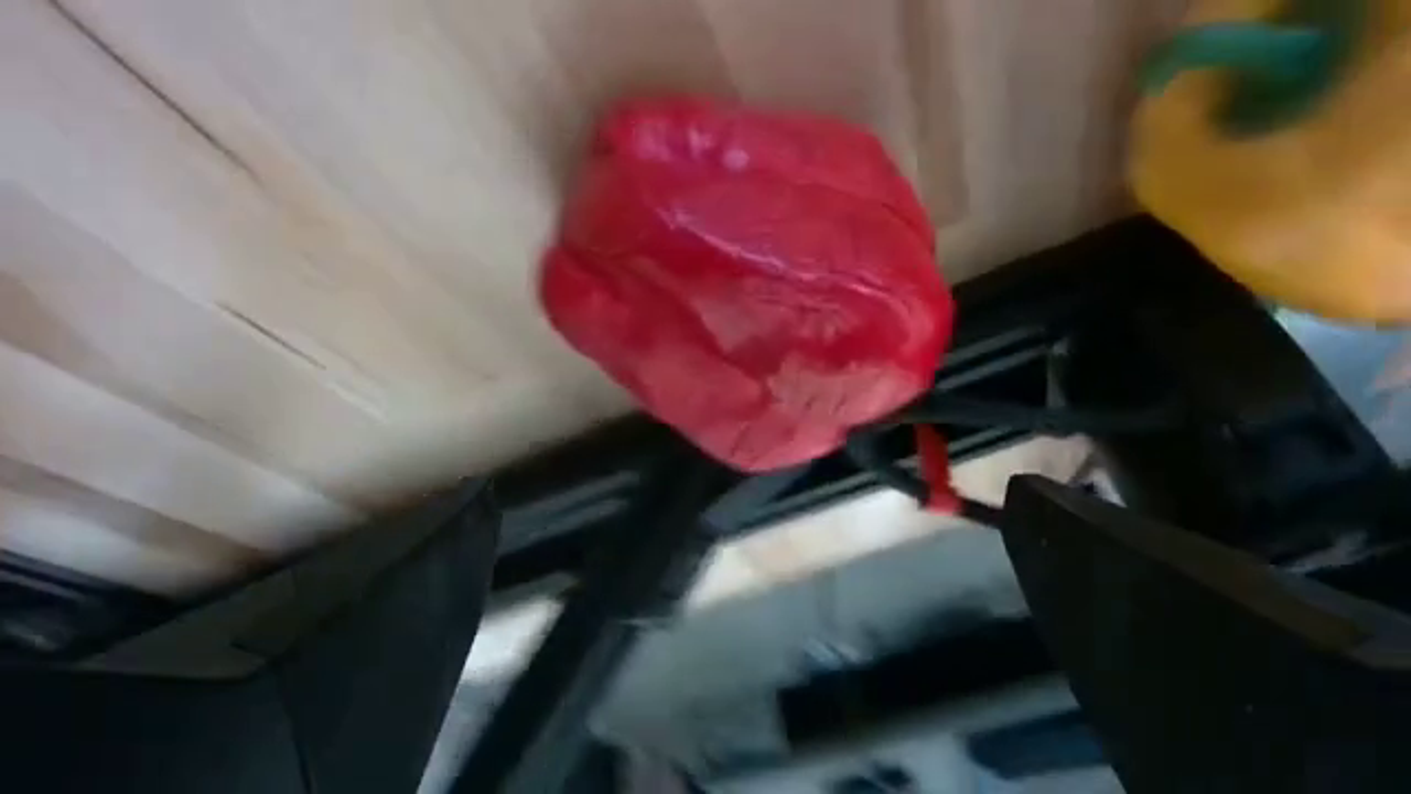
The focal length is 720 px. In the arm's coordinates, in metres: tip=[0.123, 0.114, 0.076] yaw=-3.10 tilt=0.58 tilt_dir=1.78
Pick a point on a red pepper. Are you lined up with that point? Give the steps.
Red pepper: pixel (746, 290)
Where the gripper would land: (732, 300)
Offset right in the image ≈ 0.003 m
Offset up in the image ≈ 0.001 m
Image right, in the arm's axes = (cos(yaw), sin(yaw)) = (cos(-3.10), sin(-3.10)) = (-0.999, -0.042)
Image up, in the arm's axes = (-sin(yaw), cos(yaw)) = (0.042, -0.999)
Move = offset right × image right + offset up × image up = 0.003 × (-0.999, -0.042) + 0.001 × (0.042, -0.999) = (-0.003, -0.001) m
Goal = tip + move = (0.123, 0.114) + (-0.003, -0.001) = (0.120, 0.113) m
Distance to move = √((-0.003)² + (-0.001)²) = 0.003 m
Lined up (within 0.02 m)? 0.003 < 0.02, so yes
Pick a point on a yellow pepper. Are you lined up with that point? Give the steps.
Yellow pepper: pixel (1271, 131)
Where the gripper would land: (732, 300)
Offset right in the image ≈ 0.110 m
Offset up in the image ≈ 0.017 m
Image right, in the arm's axes = (cos(yaw), sin(yaw)) = (cos(-3.10), sin(-3.10)) = (-0.999, -0.042)
Image up, in the arm's axes = (-sin(yaw), cos(yaw)) = (0.042, -0.999)
Move = offset right × image right + offset up × image up = 0.110 × (-0.999, -0.042) + 0.017 × (0.042, -0.999) = (-0.109, -0.022) m
Goal = tip + move = (0.123, 0.114) + (-0.109, -0.022) = (0.014, 0.092) m
Distance to move = √((-0.109)² + (-0.022)²) = 0.111 m
Lined up (within 0.02 m)? 0.111 ≥ 0.02, so no
